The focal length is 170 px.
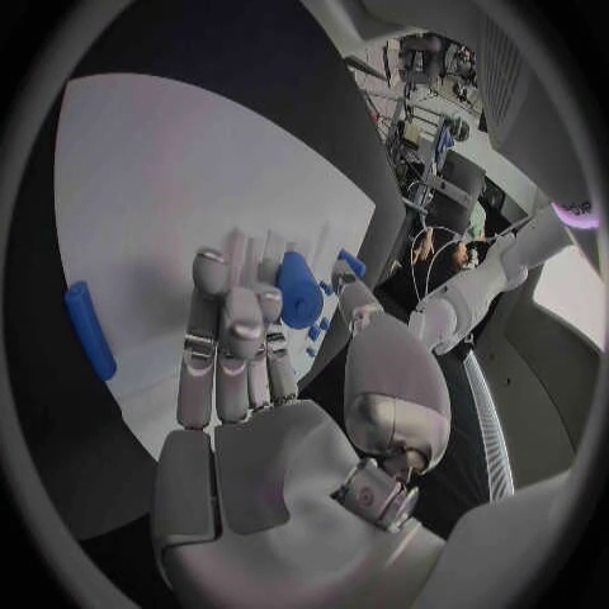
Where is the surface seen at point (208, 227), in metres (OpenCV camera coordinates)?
(-0.062, -0.041, 0.100)

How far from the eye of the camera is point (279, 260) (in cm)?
16.8

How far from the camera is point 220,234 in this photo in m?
0.108

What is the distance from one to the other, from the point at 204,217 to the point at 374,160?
0.841ft

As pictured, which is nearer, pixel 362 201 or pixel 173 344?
pixel 173 344

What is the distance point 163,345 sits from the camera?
0.106 m

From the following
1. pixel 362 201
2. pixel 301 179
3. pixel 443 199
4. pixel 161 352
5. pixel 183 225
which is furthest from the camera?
pixel 443 199

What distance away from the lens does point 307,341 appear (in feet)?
1.127

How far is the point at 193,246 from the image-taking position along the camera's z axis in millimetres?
97

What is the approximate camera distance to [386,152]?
0.233 m

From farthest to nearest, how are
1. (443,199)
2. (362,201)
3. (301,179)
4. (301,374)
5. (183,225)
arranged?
1. (443,199)
2. (301,374)
3. (362,201)
4. (301,179)
5. (183,225)

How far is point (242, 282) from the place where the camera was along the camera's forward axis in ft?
0.470

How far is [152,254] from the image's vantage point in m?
0.077

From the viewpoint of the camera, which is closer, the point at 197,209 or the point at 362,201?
the point at 197,209

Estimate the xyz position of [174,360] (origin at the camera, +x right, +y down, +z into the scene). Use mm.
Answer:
(-110, 40, 120)

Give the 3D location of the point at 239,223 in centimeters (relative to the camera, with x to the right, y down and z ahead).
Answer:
(-4.6, -4.8, 11.6)

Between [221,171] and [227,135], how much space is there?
0.019m

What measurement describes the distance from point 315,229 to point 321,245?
0.028 m

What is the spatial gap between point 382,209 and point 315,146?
272 millimetres

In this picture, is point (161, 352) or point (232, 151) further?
point (161, 352)

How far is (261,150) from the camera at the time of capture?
10.0cm

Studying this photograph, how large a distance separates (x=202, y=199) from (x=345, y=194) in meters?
0.177

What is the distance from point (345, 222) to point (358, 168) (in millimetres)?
66
